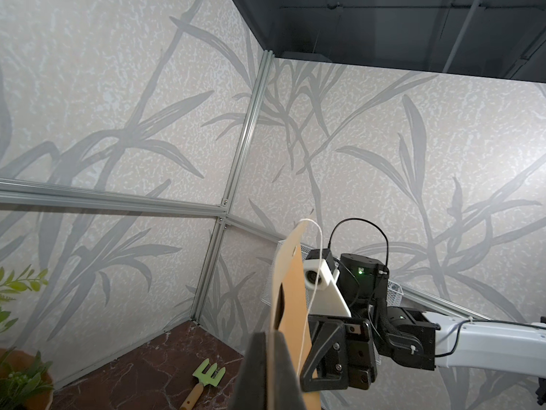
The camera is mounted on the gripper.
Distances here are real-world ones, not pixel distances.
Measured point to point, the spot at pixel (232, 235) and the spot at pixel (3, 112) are 66.3cm apart.
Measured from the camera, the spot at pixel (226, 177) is 89.8cm away.
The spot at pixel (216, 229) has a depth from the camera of 91.8cm.
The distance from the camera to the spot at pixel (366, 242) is 75.1cm.
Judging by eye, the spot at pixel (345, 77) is 80.6cm from the camera.
